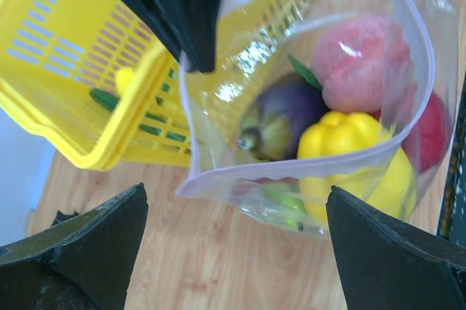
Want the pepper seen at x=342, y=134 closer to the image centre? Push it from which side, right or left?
right
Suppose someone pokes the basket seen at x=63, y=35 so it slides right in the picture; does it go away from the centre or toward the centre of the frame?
toward the centre
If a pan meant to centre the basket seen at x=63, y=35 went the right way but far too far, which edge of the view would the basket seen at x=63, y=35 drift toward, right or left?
right
